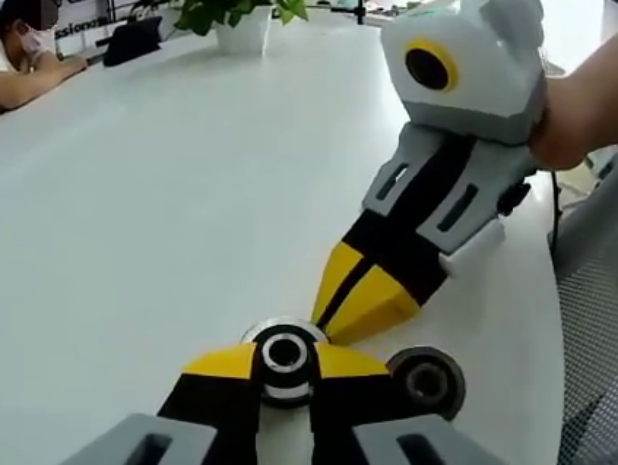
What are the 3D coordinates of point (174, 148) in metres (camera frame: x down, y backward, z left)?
(-0.087, -0.295, 0.141)

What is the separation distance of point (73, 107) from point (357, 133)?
20.50 inches

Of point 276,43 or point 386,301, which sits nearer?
point 386,301

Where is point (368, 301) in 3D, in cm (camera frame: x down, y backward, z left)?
(3.0, -13.0, -2.6)

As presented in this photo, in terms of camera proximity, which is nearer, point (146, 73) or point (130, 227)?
point (130, 227)

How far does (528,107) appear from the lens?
98 millimetres

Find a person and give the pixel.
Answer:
[18,54]

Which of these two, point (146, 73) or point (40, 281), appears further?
point (146, 73)

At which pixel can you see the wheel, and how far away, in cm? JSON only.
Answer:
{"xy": [284, 354], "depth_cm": 13.0}

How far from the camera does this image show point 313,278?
0.598ft

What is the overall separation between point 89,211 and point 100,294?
9.7 centimetres

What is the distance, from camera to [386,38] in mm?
116

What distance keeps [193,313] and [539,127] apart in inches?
8.48

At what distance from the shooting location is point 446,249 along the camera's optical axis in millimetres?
119

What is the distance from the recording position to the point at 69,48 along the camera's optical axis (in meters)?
1.475

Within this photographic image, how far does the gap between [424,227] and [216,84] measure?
0.468 metres

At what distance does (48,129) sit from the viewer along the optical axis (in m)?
0.354

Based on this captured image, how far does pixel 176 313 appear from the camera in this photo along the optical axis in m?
0.158

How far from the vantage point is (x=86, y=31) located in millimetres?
1536
